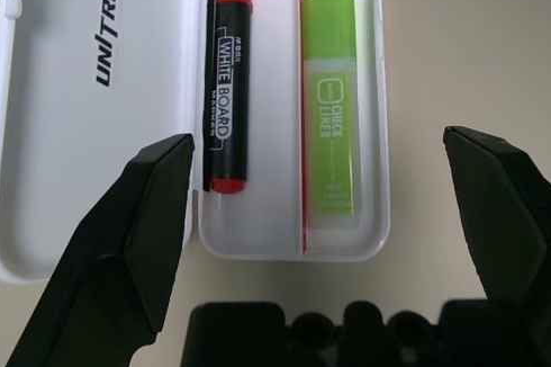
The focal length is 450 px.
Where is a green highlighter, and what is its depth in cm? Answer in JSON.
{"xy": [328, 10], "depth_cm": 21.4}
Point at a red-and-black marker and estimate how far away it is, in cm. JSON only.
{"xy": [232, 38], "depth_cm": 21.4}
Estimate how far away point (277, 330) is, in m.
0.06
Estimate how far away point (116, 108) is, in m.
0.18
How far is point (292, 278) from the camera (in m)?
0.20
